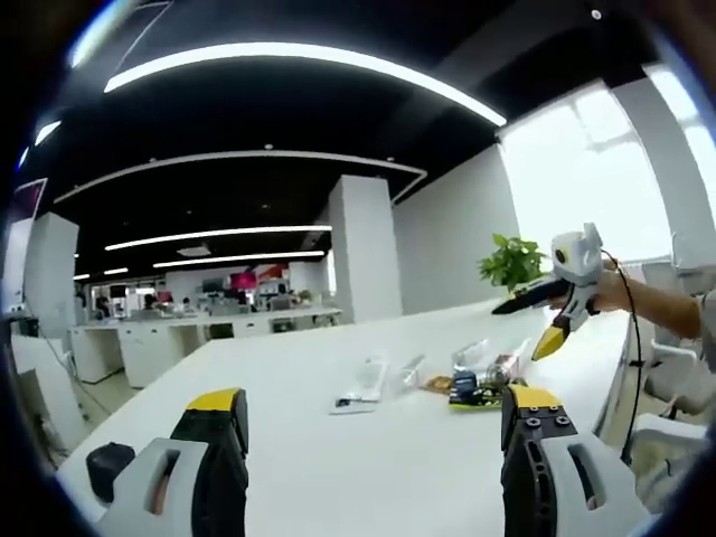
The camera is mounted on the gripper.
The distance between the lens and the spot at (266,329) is 7.5 feet.
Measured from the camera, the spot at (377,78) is 5.2 feet away.
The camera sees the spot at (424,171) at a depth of 10.3 feet.
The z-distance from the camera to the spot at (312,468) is 0.5 feet.
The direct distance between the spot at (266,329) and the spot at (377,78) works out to 9.0 feet.
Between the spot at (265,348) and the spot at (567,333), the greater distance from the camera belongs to the spot at (265,348).
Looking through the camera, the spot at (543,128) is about 5.4 feet away.
